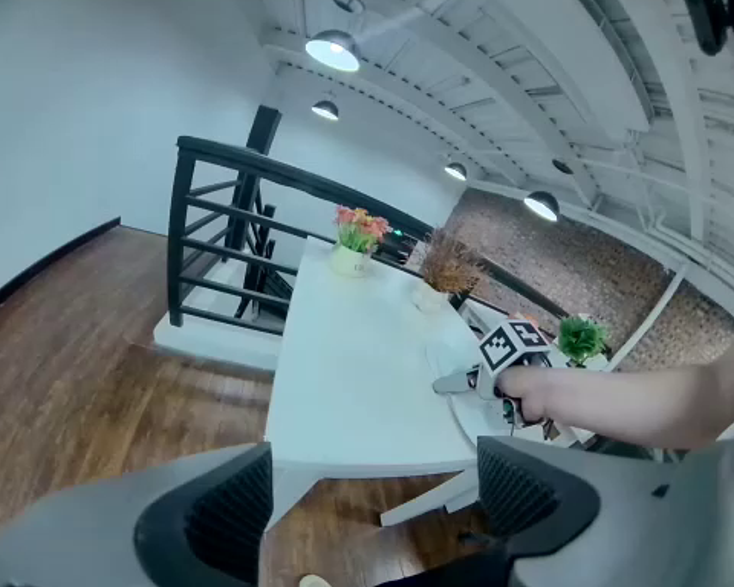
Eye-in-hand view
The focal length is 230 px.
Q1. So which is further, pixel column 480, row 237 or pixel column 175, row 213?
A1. pixel column 480, row 237

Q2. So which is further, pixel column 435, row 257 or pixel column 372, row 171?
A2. pixel column 372, row 171

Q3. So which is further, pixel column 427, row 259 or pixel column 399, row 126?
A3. pixel column 399, row 126

